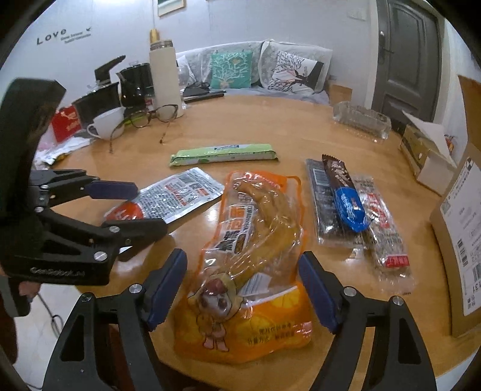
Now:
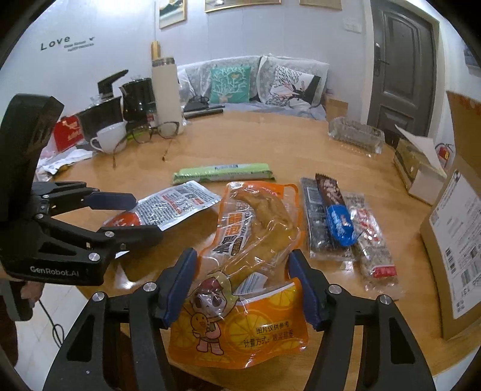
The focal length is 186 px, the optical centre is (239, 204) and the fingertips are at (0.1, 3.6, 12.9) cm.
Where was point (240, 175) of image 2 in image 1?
[242, 155]
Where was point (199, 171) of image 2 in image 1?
[198, 152]
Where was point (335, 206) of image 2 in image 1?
[344, 188]
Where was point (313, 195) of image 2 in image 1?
[319, 176]
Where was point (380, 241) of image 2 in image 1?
[392, 227]
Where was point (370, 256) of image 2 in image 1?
[382, 244]
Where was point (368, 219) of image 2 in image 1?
[378, 204]
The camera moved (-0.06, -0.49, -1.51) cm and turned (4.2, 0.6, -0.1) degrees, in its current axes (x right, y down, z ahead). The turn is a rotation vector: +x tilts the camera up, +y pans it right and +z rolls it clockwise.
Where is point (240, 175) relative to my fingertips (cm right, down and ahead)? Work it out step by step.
Same point in image 1: (242, 155)
Lens distortion: small
With the camera's turn undone = (242, 155) rotated by (-4.2, -0.6, 0.1) degrees = (240, 169)
Parallax in y = 169 - 175 = -6 px, too small to triangulate
Depth by eye: about 24.3 cm
Right of the camera = (x - centre x) * depth / focal length = (240 - 239) * 24.3 / 186 = 0.1 cm
Down from the camera = (y - centre y) * depth / focal length = (175 - 204) * 24.3 / 186 = -3.8 cm
Offset = (right, down, depth) - fingertips = (0.1, -3.8, 24.3) - (0.1, 3.6, 12.9) = (0.0, -7.4, 11.4) cm
Would closing now pinch that exact spot? no
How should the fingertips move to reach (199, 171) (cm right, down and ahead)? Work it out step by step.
Same point in image 1: (198, 152)
Lens distortion: small
With the camera's turn undone = (198, 152) rotated by (-4.2, -0.6, 0.1) degrees = (197, 166)
Parallax in y = 166 - 171 = -5 px, too small to triangulate
Depth by eye: about 24.8 cm
Right of the camera: about -5.6 cm
Down from the camera: about -4.6 cm
Offset = (right, down, depth) - fingertips = (-5.6, -4.6, 24.8) - (0.1, 3.6, 12.9) = (-5.7, -8.2, 11.9) cm
Would closing now pinch that exact spot? no
